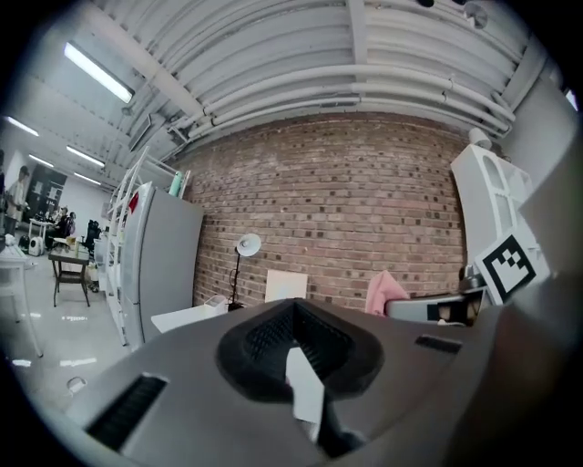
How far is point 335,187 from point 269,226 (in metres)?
0.560

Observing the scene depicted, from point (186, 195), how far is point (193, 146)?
3.078 ft

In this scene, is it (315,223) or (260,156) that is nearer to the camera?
(315,223)

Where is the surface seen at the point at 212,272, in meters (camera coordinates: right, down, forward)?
(-0.705, 0.345, 1.081)

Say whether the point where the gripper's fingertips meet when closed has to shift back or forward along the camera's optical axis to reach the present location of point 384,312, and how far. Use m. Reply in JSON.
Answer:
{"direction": "forward", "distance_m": 0.054}

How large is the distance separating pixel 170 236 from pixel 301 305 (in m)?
1.199

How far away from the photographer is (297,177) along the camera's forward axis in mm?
1023

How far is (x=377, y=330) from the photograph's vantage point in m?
0.055

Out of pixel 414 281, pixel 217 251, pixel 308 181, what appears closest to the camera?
pixel 414 281

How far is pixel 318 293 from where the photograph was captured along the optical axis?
2.705 feet

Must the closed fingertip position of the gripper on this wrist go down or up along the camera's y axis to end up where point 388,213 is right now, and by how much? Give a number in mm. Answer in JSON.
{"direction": "up", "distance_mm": 179}

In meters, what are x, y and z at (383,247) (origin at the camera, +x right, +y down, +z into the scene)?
(0.562, 0.092, 0.768)

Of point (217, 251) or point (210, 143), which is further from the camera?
point (210, 143)

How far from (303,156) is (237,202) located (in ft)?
2.255

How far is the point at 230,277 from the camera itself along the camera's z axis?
3.345ft

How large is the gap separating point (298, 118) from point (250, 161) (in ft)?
2.213

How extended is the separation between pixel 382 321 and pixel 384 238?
88.7 cm

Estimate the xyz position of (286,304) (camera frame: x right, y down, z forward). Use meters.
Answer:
(-0.005, 0.053, 0.095)

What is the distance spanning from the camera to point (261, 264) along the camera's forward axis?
3.173 ft

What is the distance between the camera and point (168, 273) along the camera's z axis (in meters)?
0.819

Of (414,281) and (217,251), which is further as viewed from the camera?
(217,251)

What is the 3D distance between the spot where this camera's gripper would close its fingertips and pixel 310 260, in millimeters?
789

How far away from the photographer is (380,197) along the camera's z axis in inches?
32.45

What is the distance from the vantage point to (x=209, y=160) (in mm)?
1406

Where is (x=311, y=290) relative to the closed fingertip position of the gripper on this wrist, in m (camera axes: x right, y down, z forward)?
(0.108, 0.317, 0.730)

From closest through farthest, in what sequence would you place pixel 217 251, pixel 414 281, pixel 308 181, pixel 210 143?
pixel 414 281, pixel 308 181, pixel 217 251, pixel 210 143

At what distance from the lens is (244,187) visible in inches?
45.29
